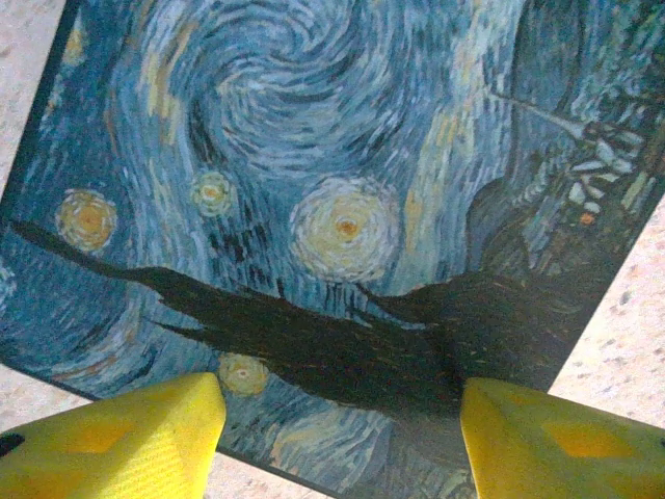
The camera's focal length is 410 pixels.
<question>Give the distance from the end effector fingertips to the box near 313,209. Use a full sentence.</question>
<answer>The Euclidean distance from the gripper fingertips to the box near 313,209 is 4.3 cm.</answer>
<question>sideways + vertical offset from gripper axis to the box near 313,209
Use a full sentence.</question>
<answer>In the gripper frame, pointing the fingers straight at the box near 313,209 calls for a shift of 0.6 cm left and 4.1 cm up.</answer>
